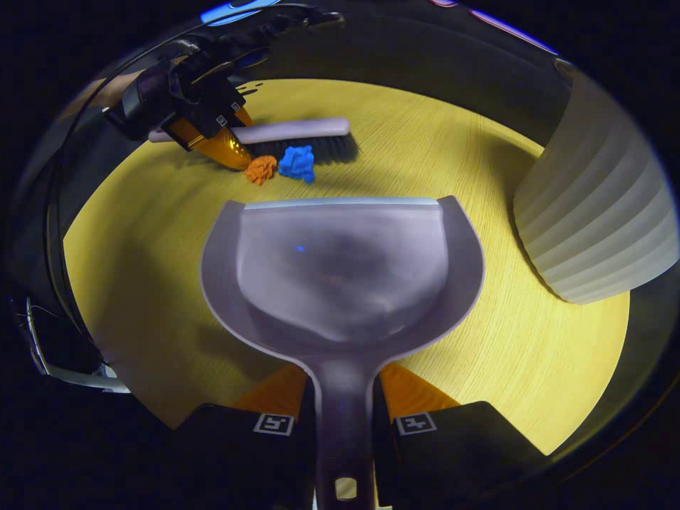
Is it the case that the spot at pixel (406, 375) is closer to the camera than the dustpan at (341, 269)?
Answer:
yes
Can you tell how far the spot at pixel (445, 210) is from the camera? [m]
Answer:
0.165m
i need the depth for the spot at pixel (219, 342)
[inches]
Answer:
5.9in
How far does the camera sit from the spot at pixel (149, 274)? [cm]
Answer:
17.7cm
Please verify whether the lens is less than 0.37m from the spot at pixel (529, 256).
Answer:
yes
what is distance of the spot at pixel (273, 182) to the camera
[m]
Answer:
0.217m
